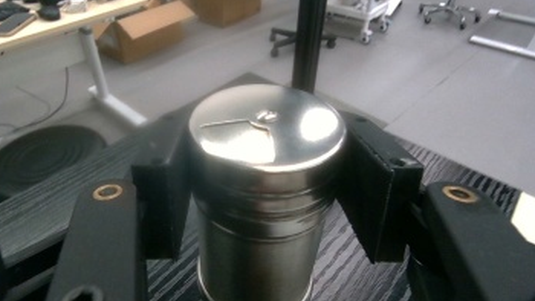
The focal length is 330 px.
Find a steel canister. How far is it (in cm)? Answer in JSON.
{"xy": [268, 193], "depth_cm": 6.6}
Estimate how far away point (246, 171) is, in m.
0.065
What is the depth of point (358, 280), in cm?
35.9
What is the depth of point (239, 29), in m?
2.589
